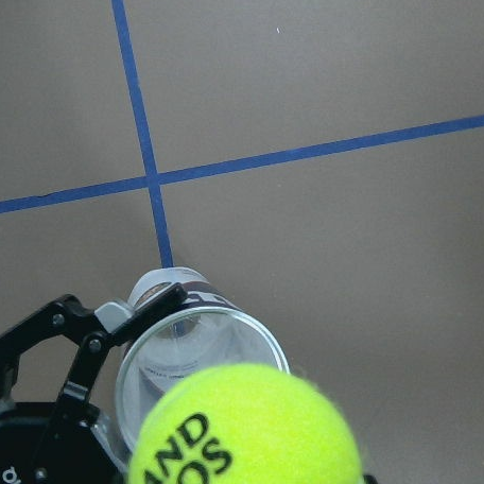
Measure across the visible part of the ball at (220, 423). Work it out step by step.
Real size ≈ 4.9 cm
Edge pixels: (143, 423), (345, 423)
Apparent size = 345 − 143 = 202 px
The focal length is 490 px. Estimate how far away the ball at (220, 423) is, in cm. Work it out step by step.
Distance = focal length × real size / apparent size = 490 × 4.9 / 202 = 11.9 cm
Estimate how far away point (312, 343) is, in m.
0.427
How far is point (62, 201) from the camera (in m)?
0.426
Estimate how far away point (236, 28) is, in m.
0.428
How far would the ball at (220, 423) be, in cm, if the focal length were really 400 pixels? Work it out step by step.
Distance = focal length × real size / apparent size = 400 × 4.9 / 202 = 9.7 cm
